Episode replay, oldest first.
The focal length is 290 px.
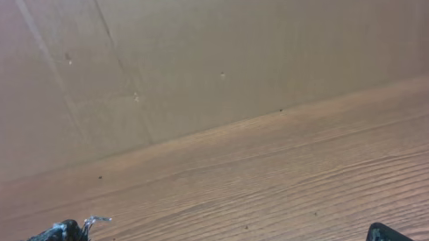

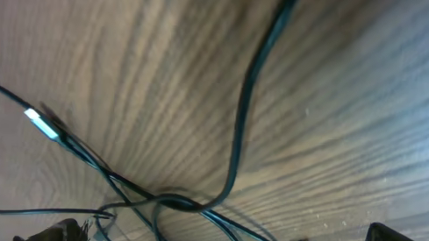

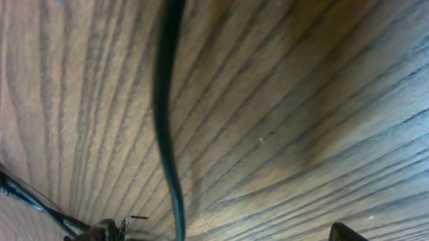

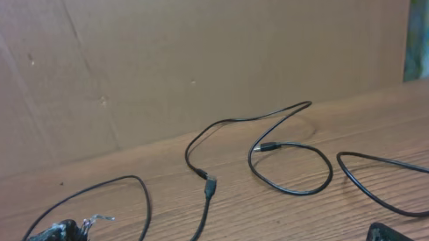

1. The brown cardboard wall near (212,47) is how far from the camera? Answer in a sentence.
It's about 58.0 cm away.
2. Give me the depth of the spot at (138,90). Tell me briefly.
Looks like 60.2 cm.
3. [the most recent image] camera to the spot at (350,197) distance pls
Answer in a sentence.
The spot at (350,197) sits about 34.7 cm away.
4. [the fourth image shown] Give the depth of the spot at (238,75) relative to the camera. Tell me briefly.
About 60.5 cm.
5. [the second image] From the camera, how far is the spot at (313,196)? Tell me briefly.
Around 17.1 cm.
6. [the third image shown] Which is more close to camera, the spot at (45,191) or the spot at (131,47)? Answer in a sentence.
The spot at (131,47) is closer.
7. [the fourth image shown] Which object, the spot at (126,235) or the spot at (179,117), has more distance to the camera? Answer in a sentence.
It's the spot at (179,117).
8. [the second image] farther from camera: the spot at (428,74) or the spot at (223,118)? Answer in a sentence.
The spot at (223,118) lies farther out.
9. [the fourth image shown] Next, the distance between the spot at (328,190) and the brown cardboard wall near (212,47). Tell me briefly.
~35.6 cm
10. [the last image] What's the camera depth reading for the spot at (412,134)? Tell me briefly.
Looks like 44.3 cm.
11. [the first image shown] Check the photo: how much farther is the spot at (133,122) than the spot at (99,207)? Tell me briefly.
Just about 16.2 cm.
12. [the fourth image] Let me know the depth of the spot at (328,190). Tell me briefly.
Close to 37.0 cm.
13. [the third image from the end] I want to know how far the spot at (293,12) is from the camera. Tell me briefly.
11.6 cm or so.
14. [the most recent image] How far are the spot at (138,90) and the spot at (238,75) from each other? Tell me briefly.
Around 21.3 cm.
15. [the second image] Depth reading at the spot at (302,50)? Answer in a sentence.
Its depth is about 12.3 cm.
